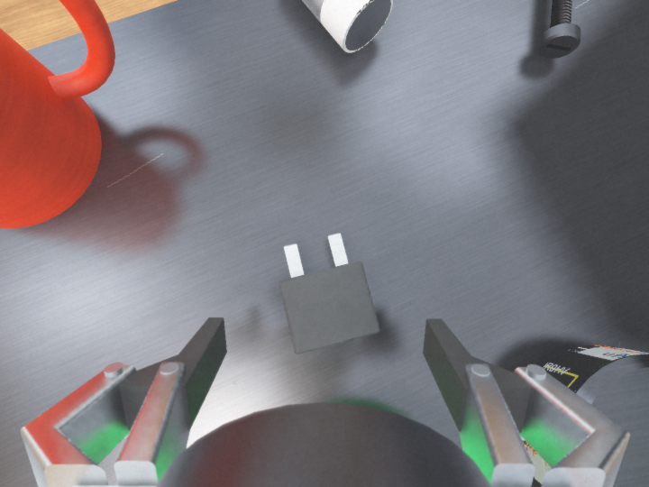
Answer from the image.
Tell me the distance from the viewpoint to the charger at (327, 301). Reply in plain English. 6.2 inches.
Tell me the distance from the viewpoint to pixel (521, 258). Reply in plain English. 7.0 inches.
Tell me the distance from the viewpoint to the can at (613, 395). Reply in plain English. 5.4 inches.
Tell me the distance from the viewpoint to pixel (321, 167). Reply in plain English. 7.1 inches.
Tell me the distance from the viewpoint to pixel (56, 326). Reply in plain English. 6.4 inches.
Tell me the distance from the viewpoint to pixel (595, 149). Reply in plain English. 7.5 inches.
